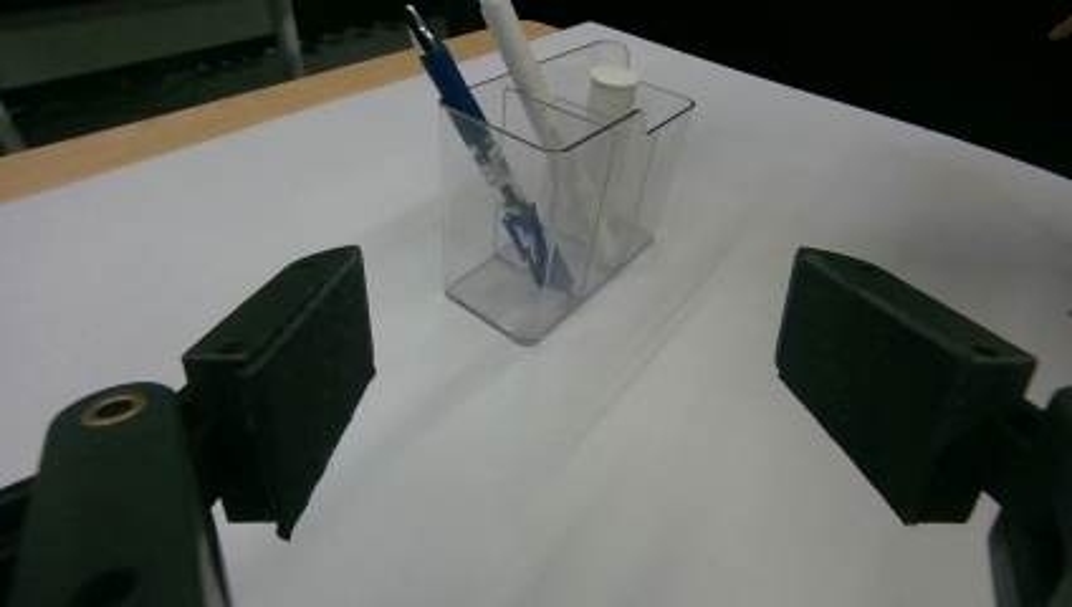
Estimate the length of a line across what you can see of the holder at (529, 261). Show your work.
Actual size ~ 14.9 cm
Opposite edges: (443, 264), (651, 83)
Size in pixels = sqrt((651 - 443)**2 + (264 - 83)**2) = 276 px
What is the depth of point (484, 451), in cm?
22.2
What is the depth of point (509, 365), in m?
0.257
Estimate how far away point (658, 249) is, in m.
0.335
